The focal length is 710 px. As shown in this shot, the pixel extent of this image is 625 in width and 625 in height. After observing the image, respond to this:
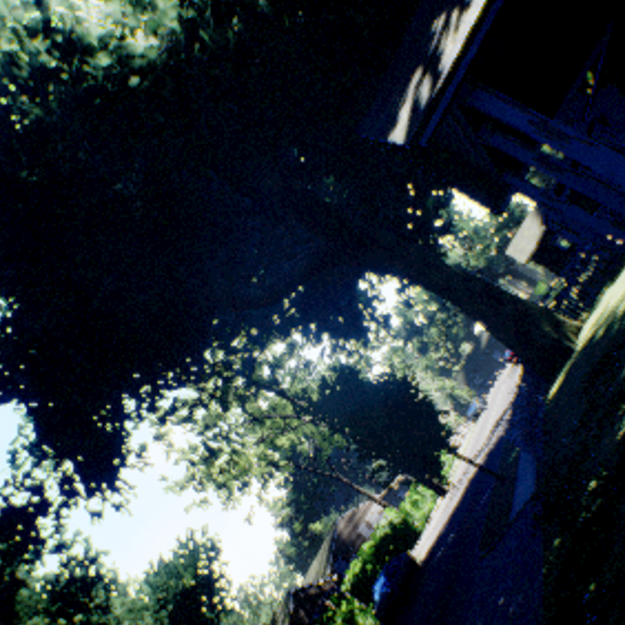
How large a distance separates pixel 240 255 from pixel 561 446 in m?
11.7

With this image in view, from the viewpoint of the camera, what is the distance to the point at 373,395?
82.0 ft

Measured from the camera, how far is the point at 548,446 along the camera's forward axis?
20.6 m

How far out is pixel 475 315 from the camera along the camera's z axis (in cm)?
3265

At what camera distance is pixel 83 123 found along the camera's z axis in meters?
26.7

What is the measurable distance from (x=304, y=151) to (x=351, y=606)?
24.2 metres

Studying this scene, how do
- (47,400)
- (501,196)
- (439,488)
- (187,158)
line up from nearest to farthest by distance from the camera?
(501,196)
(187,158)
(47,400)
(439,488)

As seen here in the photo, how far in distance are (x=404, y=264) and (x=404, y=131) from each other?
26.2m

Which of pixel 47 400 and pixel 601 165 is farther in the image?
pixel 47 400

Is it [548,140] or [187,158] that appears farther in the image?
[187,158]

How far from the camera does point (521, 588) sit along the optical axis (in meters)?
13.1

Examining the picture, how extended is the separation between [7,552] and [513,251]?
2019 inches

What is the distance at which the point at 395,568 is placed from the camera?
113 ft

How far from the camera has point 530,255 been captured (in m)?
64.2

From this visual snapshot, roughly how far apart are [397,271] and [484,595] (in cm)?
1928

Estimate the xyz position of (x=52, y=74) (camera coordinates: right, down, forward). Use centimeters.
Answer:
(-901, -811, 2561)

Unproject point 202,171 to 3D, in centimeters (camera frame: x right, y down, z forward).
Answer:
(-426, -535, 2844)

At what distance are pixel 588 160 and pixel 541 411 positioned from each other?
2095 centimetres

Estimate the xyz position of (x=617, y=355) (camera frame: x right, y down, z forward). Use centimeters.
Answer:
(818, 123, 1897)

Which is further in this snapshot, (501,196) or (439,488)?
(439,488)

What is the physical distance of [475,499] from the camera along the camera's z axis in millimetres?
30741

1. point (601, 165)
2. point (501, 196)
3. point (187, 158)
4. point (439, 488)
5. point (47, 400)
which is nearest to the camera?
point (601, 165)

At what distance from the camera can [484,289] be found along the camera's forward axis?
106ft
